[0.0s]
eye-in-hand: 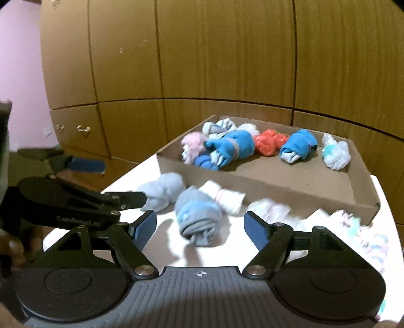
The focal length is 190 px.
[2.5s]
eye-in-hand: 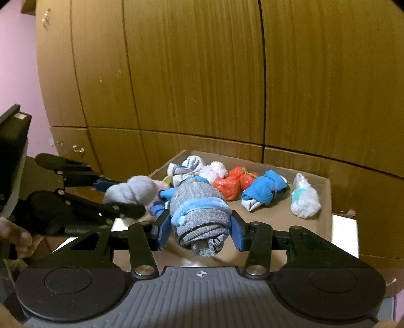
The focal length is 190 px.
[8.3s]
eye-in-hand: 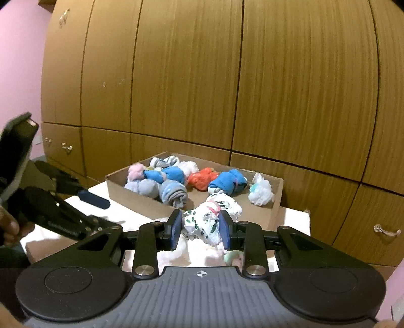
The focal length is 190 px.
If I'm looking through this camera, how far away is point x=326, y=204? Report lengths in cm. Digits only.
37.6
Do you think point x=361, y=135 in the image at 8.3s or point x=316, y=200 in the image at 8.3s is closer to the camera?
point x=361, y=135 in the image at 8.3s
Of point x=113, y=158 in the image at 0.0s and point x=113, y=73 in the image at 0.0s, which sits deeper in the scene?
point x=113, y=158 in the image at 0.0s
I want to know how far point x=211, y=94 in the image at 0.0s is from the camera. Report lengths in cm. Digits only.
38.8
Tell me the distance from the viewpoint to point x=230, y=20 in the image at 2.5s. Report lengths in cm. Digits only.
22.6
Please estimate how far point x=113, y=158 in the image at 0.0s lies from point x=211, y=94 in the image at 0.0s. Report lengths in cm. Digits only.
49.6
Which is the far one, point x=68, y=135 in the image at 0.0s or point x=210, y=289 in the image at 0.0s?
point x=68, y=135 in the image at 0.0s
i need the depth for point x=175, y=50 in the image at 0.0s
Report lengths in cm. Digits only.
36.0
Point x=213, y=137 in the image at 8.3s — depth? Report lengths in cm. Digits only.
43.4
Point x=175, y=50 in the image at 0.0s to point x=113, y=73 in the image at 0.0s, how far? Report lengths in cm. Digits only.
24.8
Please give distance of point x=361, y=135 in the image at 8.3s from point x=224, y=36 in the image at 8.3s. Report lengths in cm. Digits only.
36.0
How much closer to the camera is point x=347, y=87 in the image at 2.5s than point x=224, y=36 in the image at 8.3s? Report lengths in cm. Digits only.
13.5
